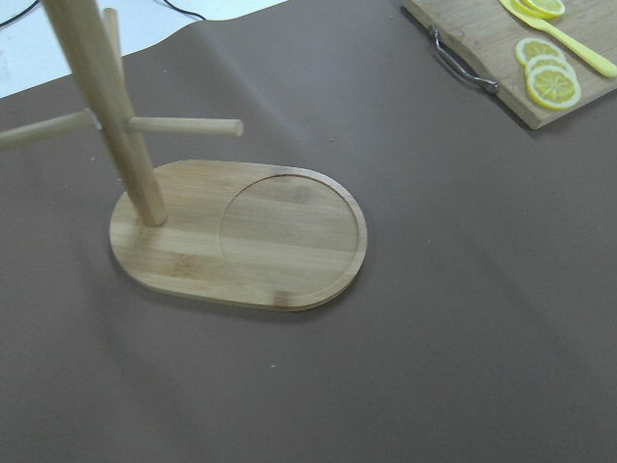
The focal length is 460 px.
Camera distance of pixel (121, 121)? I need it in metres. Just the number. 0.282
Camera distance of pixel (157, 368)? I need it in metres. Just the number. 0.338
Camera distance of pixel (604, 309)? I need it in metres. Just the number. 0.387
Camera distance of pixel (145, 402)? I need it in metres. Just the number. 0.326
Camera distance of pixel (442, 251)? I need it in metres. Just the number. 0.405
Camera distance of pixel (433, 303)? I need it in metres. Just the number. 0.379
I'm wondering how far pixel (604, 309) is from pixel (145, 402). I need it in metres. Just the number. 0.380
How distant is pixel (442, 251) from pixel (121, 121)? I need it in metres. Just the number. 0.278
